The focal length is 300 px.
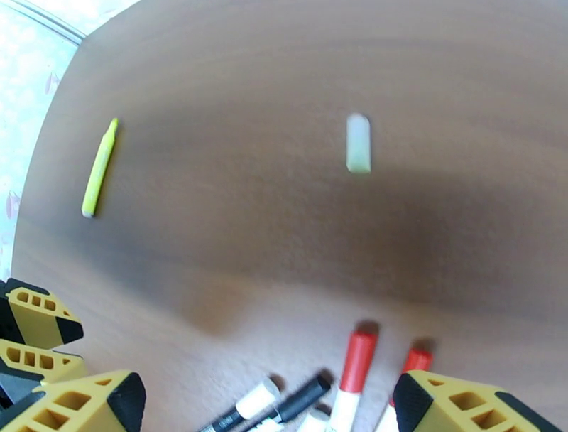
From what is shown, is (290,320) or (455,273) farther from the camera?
(290,320)

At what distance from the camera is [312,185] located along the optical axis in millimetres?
205

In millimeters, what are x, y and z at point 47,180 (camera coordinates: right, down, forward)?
(-397, -98, 389)

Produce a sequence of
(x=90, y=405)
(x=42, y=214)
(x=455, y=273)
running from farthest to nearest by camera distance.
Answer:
(x=42, y=214) → (x=455, y=273) → (x=90, y=405)

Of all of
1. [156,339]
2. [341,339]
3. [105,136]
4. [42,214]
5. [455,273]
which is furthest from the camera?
[42,214]

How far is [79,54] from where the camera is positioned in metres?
0.471

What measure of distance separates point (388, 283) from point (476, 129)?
0.126 metres

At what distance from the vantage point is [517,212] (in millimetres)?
146

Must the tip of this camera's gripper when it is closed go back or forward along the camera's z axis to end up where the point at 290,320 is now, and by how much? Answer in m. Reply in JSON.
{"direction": "forward", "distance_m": 0.107}

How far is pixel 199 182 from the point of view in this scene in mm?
243

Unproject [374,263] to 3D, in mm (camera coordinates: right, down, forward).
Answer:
(61, 17, 182)

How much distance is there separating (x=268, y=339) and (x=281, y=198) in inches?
3.92

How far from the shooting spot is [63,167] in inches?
14.37

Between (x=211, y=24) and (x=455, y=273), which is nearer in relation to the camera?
(x=455, y=273)

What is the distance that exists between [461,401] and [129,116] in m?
0.388

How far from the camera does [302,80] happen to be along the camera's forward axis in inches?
8.64

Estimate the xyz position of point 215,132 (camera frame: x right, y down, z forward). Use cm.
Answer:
(-5.4, -9.0, 24.5)

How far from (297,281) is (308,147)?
9.5 centimetres

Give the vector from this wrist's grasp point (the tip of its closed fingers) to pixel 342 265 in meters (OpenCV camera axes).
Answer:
(0.039, -0.031, 0.099)

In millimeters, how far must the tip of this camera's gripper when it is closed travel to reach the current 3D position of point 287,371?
111

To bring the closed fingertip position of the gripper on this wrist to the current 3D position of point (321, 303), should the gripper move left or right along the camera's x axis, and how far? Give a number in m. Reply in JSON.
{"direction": "right", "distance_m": 0.026}

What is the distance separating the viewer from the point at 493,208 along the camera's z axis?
0.154 metres

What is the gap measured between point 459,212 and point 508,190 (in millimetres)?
44

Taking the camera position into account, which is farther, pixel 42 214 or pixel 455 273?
pixel 42 214

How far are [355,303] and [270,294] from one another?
5.8 centimetres

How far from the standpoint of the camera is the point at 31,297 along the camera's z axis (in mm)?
150

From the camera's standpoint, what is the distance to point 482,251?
0.155 m
